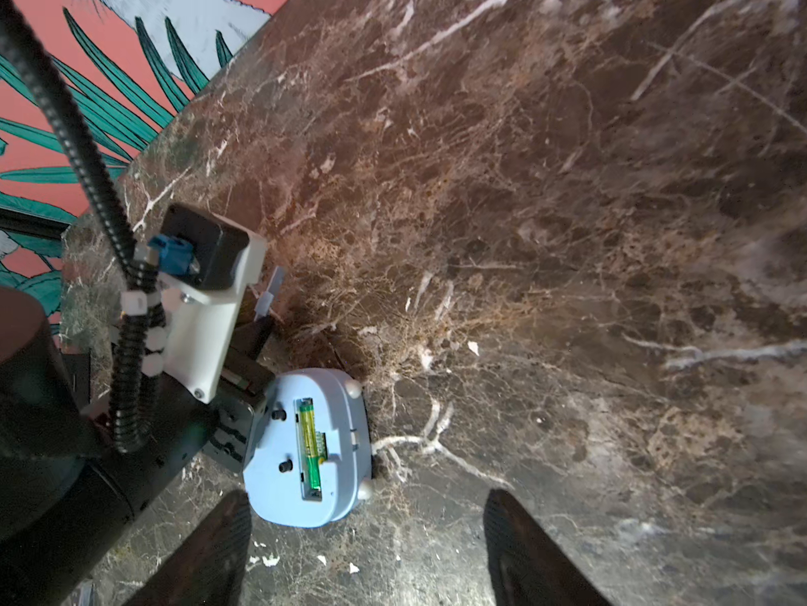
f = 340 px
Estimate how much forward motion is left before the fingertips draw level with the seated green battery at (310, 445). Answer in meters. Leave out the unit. 0.088
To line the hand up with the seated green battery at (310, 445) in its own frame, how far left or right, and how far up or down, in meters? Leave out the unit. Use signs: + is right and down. [-0.033, 0.072]
